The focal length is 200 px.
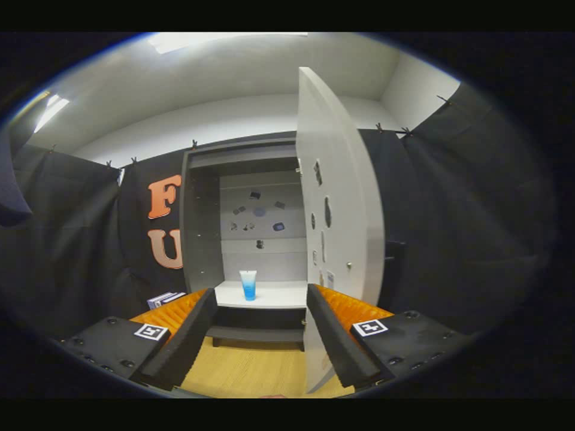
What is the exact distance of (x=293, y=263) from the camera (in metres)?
0.87

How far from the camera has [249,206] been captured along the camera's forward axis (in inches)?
35.28

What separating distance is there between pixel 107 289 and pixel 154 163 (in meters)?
1.17

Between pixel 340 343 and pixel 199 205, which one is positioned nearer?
pixel 340 343

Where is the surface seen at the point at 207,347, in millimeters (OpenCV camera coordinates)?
(-293, 601, 556)

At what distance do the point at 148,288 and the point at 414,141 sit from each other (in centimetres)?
214.6

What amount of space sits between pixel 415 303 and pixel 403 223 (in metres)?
0.56

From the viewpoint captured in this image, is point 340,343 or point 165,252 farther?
point 165,252

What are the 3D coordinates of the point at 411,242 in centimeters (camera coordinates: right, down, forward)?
(71.3, 16.4, 94.4)

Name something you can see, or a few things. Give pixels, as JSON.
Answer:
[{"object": "cup", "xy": [247, 285]}, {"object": "white shelf", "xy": [280, 294]}, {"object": "wooden table", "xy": [247, 370]}, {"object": "white cabinet door", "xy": [336, 203]}]

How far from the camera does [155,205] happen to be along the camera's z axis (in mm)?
1119

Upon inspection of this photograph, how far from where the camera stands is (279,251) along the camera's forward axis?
0.87 meters

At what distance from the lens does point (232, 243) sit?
876mm

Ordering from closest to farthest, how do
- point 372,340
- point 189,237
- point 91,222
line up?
point 372,340, point 189,237, point 91,222

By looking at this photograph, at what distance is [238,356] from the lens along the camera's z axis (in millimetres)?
529

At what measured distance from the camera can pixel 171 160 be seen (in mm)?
1205

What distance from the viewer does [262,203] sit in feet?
2.94

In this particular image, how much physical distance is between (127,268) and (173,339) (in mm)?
1494
